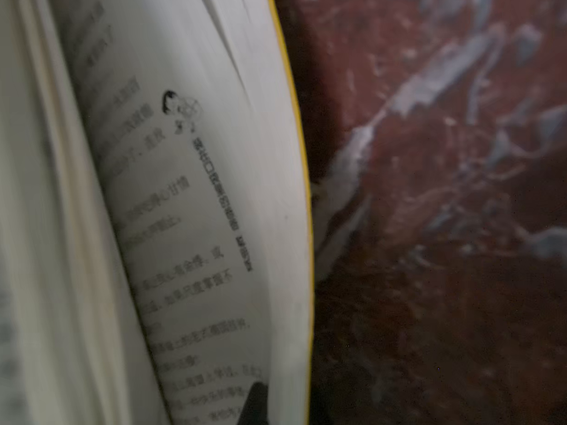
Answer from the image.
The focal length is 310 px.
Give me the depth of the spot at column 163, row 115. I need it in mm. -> 91 millimeters
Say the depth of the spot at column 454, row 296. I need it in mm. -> 67 millimeters
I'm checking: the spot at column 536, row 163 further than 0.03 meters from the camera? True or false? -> true
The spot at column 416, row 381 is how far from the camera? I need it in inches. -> 3.1 inches
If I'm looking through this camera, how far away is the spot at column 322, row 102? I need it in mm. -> 84 millimeters
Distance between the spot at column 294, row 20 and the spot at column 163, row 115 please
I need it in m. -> 0.044 meters
